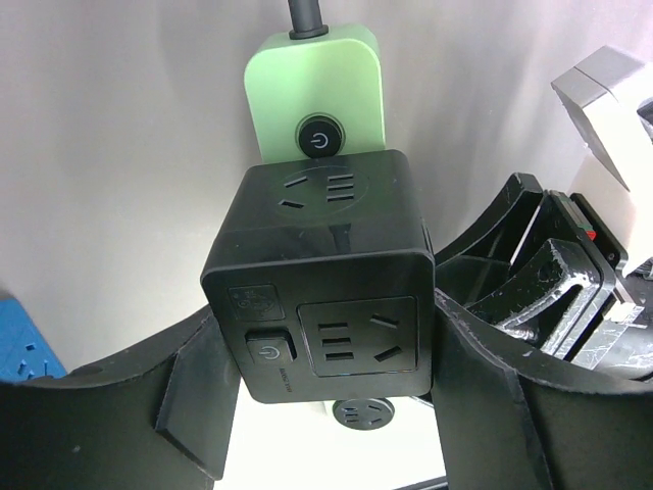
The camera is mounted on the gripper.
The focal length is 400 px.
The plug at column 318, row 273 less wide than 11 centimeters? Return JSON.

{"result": true}

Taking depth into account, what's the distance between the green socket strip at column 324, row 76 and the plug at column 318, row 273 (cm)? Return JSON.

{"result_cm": 6.7}

